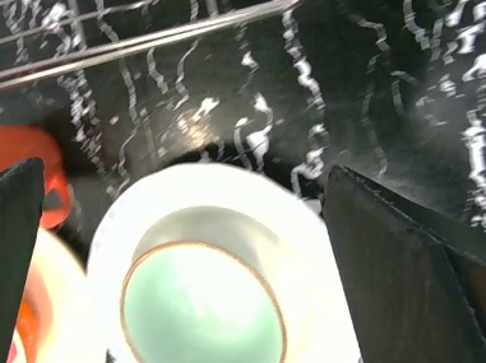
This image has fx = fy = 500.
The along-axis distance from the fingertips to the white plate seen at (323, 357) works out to 0.01 m.
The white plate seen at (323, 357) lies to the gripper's right.
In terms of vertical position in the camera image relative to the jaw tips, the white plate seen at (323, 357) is further down.
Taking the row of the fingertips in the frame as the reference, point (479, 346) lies below it.
